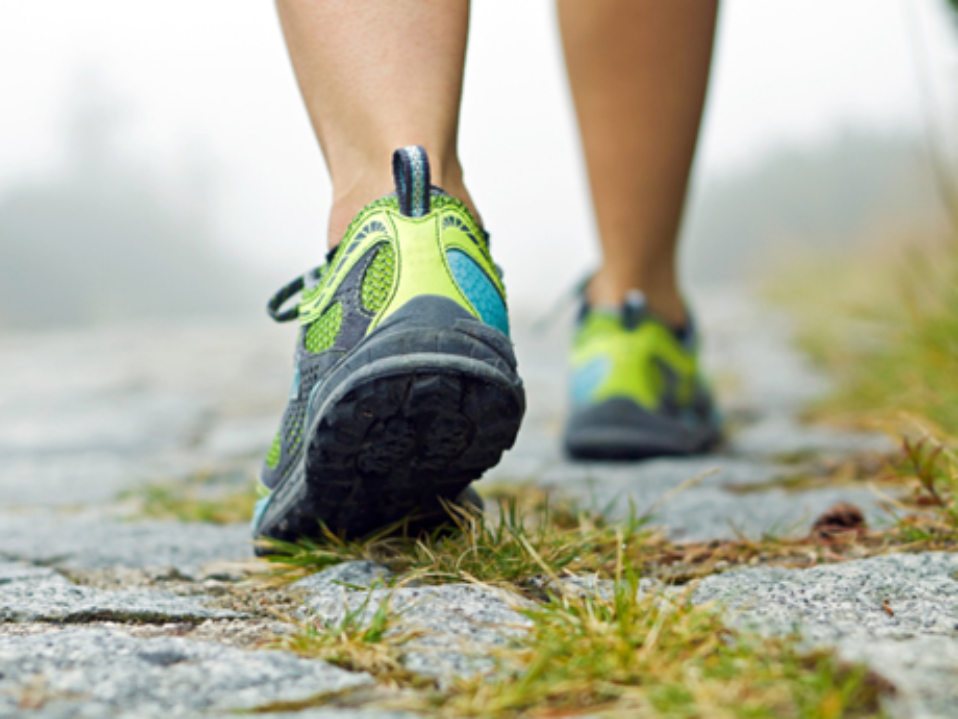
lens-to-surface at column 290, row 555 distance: 52.3 cm
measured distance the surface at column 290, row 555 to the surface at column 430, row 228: 13.5 cm
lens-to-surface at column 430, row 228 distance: 49.2 cm
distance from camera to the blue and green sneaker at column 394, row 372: 45.5 cm
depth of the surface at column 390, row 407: 46.0 cm
